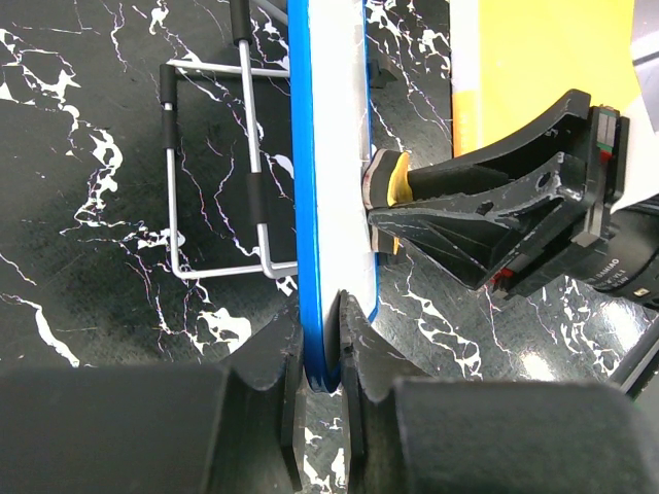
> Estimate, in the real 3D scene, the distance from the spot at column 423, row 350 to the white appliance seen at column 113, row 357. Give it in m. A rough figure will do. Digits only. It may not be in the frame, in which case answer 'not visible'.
not visible
